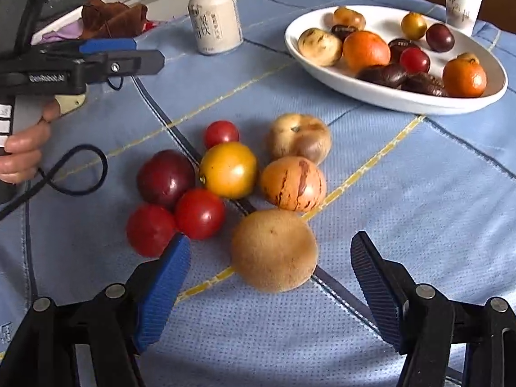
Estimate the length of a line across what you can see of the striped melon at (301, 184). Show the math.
True size ≈ 3.8 cm
Endpoints: (259, 177), (326, 189)
Size in the image = √((326 − 259)² + (189 − 177)²) = 68 px
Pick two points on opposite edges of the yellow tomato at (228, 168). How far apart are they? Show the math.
True size ≈ 3.6 cm
Endpoints: (222, 198), (234, 141)
Size in the image = √((234 − 222)² + (198 − 141)²) = 58 px
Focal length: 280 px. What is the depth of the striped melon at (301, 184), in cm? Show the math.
Distance from the camera = focal length × true size ÷ size in the image = 280 × 3.8 ÷ 68 = 15.6 cm
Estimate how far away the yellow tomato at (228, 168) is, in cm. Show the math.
Distance from the camera = focal length × true size ÷ size in the image = 280 × 3.6 ÷ 58 = 17.4 cm
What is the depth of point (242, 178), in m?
0.166
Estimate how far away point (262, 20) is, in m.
0.429
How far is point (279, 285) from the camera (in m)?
0.125
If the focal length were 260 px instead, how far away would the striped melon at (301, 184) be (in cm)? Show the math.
Distance from the camera = focal length × true size ÷ size in the image = 260 × 3.8 ÷ 68 = 14.5 cm
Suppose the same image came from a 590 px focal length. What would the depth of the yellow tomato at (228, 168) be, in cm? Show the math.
Distance from the camera = focal length × true size ÷ size in the image = 590 × 3.6 ÷ 58 = 36.6 cm
